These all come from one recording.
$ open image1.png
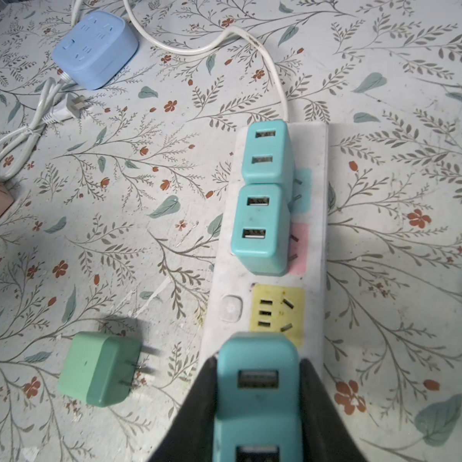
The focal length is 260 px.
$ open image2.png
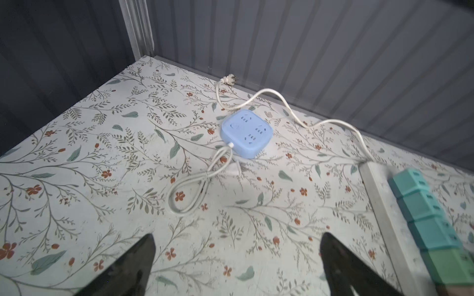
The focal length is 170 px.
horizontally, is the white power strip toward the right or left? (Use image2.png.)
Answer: right
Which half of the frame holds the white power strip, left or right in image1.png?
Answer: right
